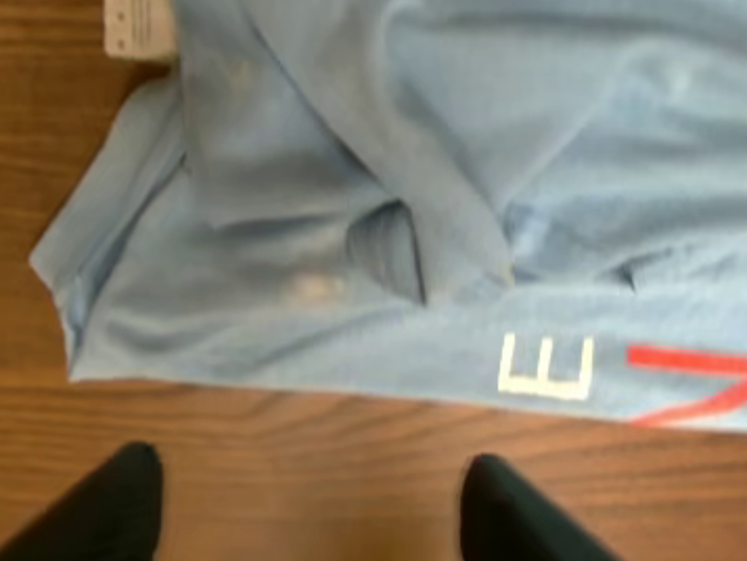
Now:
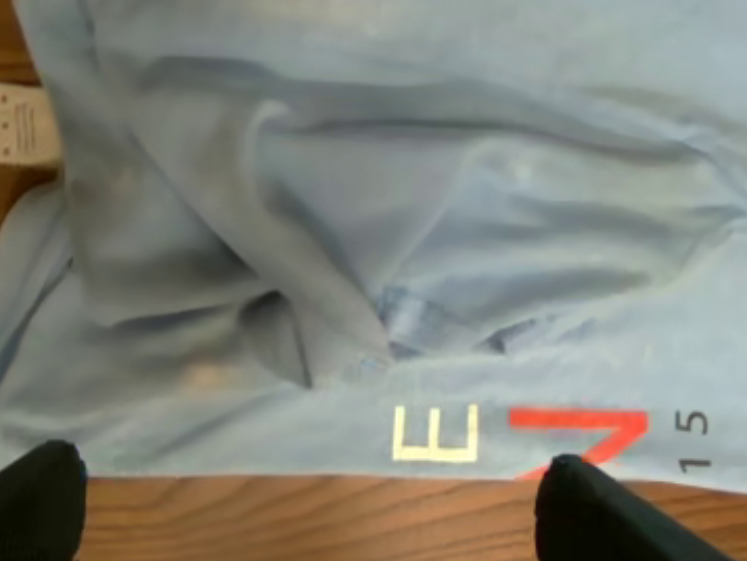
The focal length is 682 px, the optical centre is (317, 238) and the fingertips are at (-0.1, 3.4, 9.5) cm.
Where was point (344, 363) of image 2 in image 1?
[459, 283]
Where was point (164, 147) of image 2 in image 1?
[286, 40]
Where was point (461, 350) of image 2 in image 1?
[584, 278]
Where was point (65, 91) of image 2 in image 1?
out of view
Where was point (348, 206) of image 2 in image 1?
[480, 111]
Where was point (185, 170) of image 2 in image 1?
[307, 66]
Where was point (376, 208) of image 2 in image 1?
[510, 115]
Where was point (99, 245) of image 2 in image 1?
[214, 143]
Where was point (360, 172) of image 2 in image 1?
[498, 74]
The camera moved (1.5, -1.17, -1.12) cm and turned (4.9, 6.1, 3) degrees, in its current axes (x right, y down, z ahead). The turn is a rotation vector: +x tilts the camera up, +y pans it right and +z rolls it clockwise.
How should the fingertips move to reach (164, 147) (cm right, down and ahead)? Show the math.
Same point in image 1: (286, 40)
Lens distortion: small
Corrected for the turn = (286, 40) rotated by (-4.9, -6.1, -3) degrees = (205, 104)
Shift in y = 104 - 147 = -43 px
Pixels from centre = 104 - 238 = -134 px
Depth = (focal length × move down - pixels from centre × move ahead) / shift = (682 × (-1.17) - (-134) × (-1.12)) / (-43) = (-797.94 - 150.08) / (-43) = -948.02 / (-43) = 22.0 cm
Right of the camera = (x - centre x) × depth / focal length = (164 - 317) × 22.0 / 682 = -4.9 cm
Down from the camera = (y - centre y) × depth / focal length = (147 - 238) × 22.0 / 682 = -2.9 cm
From the fingertips = (right, down, depth) - fingertips = (-4.9, -2.9, 22.0) - (-0.1, 3.4, 9.5) = (-4.8, -6.3, 12.5) cm
Would closing now pinch that exact spot? no
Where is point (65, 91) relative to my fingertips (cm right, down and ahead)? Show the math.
Same point in image 1: out of view, so can't triangulate
Estimated depth ≈ 21.7 cm
Right of the camera = (x - centre x) × depth / focal length = (65 - 317) × 21.7 / 682 = -8.0 cm
Down from the camera = (y - centre y) × depth / focal length = (91 - 238) × 21.7 / 682 = -4.7 cm
From the fingertips = (right, down, depth) - fingertips = (-8.0, -4.7, 21.7) - (-0.1, 3.4, 9.5) = (-7.9, -8.1, 12.2) cm
Would closing now pinch that exact spot? no
